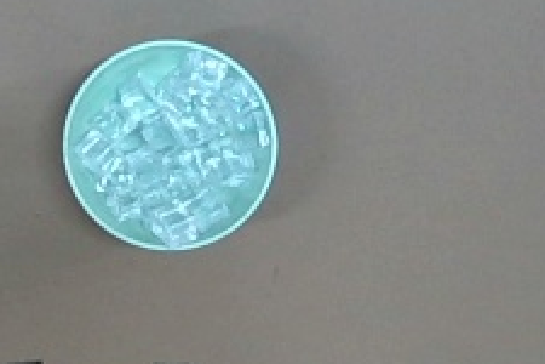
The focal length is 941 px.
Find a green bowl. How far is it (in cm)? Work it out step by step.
Pixel: (175, 219)
Opposite edges: (64, 146), (277, 146)
Size in the image = 277 - 64 = 213 px
True size ≈ 13.4 cm
Depth = focal length × true size / size in the image = 941 × 13.4 / 213 = 59.2 cm
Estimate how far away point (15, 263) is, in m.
0.651
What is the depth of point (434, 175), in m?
0.636
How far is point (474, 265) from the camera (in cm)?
64.3
